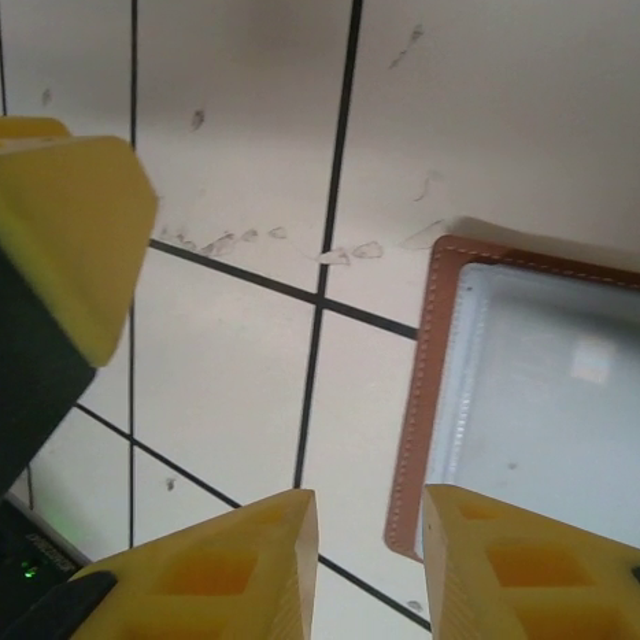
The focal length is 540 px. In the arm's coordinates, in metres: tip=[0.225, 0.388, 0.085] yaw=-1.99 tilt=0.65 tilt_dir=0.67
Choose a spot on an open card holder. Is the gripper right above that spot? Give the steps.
Open card holder: at (577, 394)
Where the gripper would land: (497, 408)
Offset right in the image ≈ 0.020 m
Offset up in the image ≈ 0.008 m
Image right, in the arm's axes = (cos(yaw), sin(yaw)) = (cos(-1.99), sin(-1.99)) = (-0.407, -0.913)
Image up, in the arm's axes = (-sin(yaw), cos(yaw)) = (0.913, -0.407)
Move = offset right × image right + offset up × image up = 0.020 × (-0.407, -0.913) + 0.008 × (0.913, -0.407) = (-0.001, -0.022) m
Goal = tip + move = (0.225, 0.388) + (-0.001, -0.022) = (0.224, 0.366) m
Length of the move = √((-0.001)² + (-0.022)²) = 0.022 m
Lined up (within 0.02 m)? 0.022 ≥ 0.02, so no
